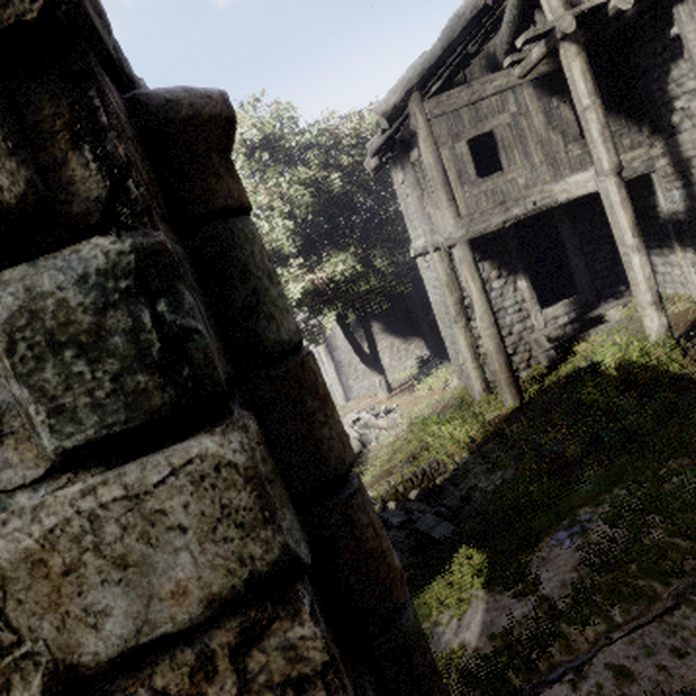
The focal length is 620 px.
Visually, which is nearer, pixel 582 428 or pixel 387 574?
pixel 387 574

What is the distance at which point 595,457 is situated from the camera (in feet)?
31.9

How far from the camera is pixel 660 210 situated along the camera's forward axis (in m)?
14.2

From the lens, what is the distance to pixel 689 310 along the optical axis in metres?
13.8

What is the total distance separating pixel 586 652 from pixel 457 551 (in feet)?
12.2

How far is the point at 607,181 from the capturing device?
1134 cm

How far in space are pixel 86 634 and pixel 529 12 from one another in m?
13.4

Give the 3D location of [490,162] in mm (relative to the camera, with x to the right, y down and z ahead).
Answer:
(4218, -5545, 18241)

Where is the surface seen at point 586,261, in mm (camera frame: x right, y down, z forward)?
(6153, -2287, 16135)

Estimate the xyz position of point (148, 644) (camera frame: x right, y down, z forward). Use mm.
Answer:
(-614, 904, 1949)

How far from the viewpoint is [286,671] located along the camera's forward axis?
81.6 inches

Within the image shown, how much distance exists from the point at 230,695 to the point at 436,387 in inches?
839

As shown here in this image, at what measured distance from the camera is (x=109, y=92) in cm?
199

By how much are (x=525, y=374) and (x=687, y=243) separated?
4.91m

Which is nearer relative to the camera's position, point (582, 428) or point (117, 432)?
point (117, 432)

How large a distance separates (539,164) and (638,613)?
34.0ft

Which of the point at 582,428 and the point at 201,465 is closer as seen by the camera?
the point at 201,465

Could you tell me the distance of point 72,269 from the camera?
180cm

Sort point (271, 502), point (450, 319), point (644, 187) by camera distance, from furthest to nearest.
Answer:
point (450, 319), point (644, 187), point (271, 502)

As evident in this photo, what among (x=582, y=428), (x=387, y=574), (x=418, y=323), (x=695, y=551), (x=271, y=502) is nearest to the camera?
(x=271, y=502)

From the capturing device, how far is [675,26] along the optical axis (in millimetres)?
11375

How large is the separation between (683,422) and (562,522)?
265cm

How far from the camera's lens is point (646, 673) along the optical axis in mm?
5217
